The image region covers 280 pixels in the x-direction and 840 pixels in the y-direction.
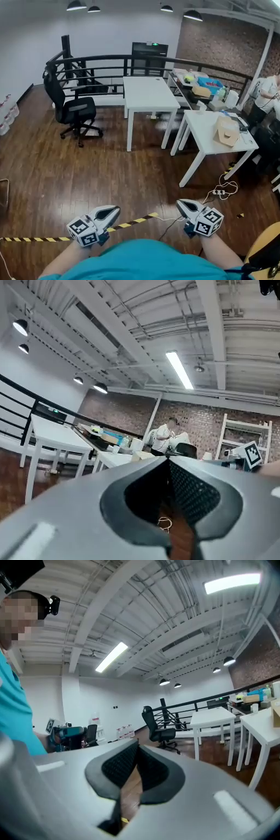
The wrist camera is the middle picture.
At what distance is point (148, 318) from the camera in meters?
1.659

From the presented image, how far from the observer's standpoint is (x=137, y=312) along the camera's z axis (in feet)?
5.340

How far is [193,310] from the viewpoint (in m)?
1.198

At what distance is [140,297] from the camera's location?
4.369 ft

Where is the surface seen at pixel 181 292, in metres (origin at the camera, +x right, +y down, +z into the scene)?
(0.499, -1.836, 1.023)

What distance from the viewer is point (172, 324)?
5.321 feet

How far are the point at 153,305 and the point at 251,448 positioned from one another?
2305mm

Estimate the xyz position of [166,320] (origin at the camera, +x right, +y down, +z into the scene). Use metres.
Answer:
(0.390, -1.754, 1.581)

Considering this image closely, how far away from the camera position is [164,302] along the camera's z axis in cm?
127.2

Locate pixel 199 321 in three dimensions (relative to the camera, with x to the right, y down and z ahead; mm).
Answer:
(929, -1608, 1338)

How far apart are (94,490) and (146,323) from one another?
254.2 centimetres

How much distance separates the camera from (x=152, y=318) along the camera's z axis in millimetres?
1648

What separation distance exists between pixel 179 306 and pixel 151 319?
607 mm

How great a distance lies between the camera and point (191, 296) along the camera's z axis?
997 millimetres

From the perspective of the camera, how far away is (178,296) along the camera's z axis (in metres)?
1.089
